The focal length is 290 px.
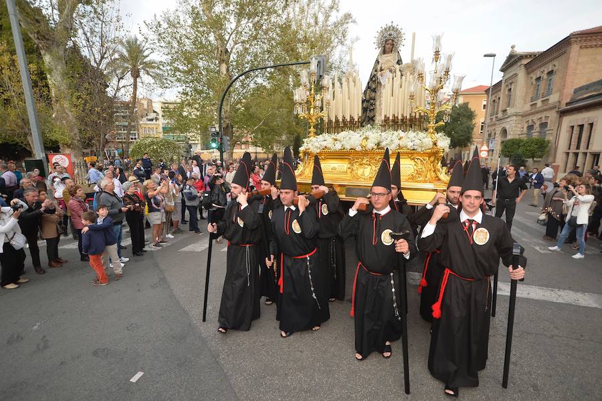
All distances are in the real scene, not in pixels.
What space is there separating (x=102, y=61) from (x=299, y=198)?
15645 millimetres

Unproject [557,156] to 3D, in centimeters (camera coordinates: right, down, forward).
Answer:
(1986, -344, 2258)

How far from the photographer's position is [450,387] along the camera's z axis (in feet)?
9.61

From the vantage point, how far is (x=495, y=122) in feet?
112

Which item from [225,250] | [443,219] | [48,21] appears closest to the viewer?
[443,219]

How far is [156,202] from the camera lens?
25.0ft

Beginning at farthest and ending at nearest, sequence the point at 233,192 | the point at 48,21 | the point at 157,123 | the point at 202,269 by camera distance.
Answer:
the point at 157,123, the point at 48,21, the point at 202,269, the point at 233,192

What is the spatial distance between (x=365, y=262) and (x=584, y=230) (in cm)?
691

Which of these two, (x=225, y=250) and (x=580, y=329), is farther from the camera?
(x=225, y=250)

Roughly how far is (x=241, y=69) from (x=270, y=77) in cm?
205

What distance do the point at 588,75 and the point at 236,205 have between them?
97.9 feet

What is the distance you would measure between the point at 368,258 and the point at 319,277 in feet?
2.90

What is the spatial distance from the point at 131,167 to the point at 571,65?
32806 mm

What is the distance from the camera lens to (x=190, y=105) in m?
19.0

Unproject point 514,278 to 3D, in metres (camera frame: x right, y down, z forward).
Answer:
(2.03, 0.74, 2.77)

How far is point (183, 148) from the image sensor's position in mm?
28406

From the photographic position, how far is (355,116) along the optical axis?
246 inches

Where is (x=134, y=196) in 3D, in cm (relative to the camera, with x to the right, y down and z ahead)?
(-396, -10, 696)

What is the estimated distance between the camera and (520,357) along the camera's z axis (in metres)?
3.47

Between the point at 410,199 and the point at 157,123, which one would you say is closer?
the point at 410,199

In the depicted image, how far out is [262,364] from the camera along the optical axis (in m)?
3.37

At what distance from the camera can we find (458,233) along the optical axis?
2.94 m

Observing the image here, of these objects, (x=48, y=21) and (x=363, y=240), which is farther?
(x=48, y=21)
